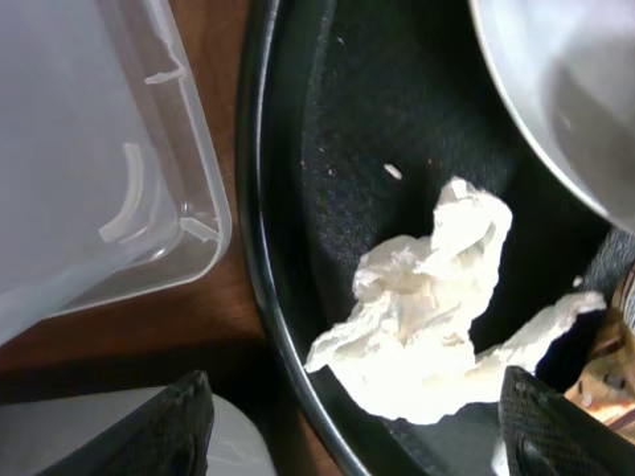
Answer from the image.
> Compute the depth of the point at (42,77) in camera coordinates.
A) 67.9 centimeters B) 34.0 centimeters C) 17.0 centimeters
C)
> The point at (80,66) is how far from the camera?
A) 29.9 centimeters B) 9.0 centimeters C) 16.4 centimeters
C)
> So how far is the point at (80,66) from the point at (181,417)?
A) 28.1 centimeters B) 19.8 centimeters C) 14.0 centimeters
C)
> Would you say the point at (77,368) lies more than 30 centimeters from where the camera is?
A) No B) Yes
A)
